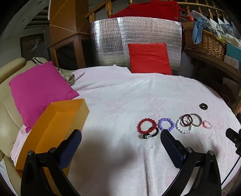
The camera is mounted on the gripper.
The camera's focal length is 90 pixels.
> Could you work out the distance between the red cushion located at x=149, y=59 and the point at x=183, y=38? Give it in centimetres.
Roughly 51.2 cm.
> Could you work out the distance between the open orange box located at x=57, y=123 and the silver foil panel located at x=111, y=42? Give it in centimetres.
Roughly 92.9 cm.
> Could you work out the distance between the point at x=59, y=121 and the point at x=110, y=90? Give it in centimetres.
Roughly 31.5 cm.
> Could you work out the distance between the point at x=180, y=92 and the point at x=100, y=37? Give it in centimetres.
Roughly 94.6 cm.
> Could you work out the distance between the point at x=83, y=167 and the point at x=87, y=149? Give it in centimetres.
Roughly 5.6 cm.
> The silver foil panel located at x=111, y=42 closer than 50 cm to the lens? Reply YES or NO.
NO.
